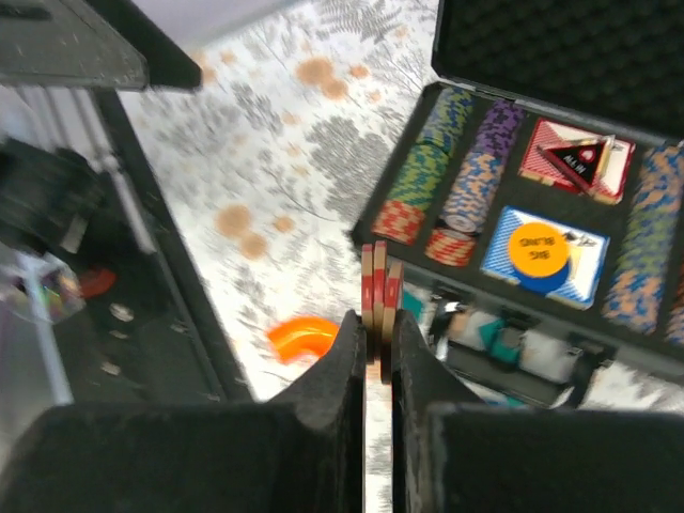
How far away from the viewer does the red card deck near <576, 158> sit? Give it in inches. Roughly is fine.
16 in

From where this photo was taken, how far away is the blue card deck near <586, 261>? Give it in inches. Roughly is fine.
14 in

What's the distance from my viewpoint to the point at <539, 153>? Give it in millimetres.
416 mm

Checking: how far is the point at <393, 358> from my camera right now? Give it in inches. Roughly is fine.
4 in

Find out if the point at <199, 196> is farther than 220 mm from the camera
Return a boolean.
true

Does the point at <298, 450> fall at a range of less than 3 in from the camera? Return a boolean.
true

